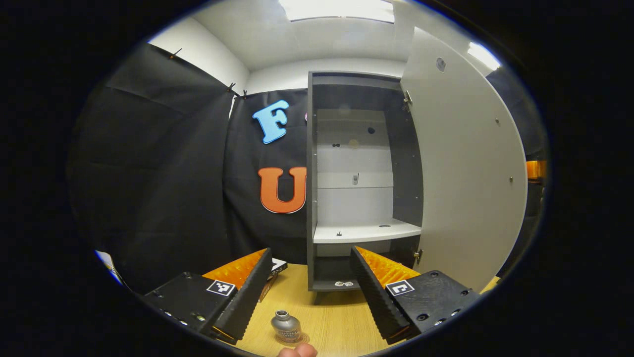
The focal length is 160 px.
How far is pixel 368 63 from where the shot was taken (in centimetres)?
136.8

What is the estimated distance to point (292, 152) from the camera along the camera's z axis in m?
0.912

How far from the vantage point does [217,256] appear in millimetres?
717

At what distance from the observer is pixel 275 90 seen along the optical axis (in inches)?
42.71

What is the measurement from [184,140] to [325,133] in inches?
30.24

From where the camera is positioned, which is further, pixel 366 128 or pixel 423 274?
pixel 366 128

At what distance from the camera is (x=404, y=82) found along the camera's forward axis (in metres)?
0.399

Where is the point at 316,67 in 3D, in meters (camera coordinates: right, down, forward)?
(0.015, -1.551, 1.474)

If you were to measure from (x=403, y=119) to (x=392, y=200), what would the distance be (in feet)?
1.272

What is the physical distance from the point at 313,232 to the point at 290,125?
2.693 ft

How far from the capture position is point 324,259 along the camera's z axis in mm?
593

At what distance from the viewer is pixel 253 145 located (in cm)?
94.5

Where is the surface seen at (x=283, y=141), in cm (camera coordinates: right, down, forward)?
(-20.2, -26.7, 94.6)

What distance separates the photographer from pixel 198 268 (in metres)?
0.573

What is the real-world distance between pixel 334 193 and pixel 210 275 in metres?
0.594

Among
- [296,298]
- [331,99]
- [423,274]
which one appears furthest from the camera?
[331,99]

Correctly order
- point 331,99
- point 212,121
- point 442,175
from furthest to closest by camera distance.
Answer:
point 212,121, point 331,99, point 442,175

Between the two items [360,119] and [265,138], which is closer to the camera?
[360,119]

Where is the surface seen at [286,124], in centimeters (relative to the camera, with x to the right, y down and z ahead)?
(-19.6, -41.7, 98.3)

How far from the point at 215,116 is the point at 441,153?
118.1 cm

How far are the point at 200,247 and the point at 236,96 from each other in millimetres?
1287

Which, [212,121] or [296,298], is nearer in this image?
[296,298]

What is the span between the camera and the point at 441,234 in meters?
0.283
